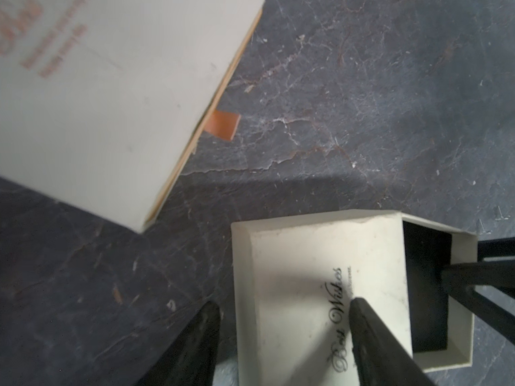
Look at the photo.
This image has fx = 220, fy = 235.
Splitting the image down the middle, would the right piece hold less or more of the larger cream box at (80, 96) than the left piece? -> less
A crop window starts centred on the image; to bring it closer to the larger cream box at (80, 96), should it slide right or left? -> left
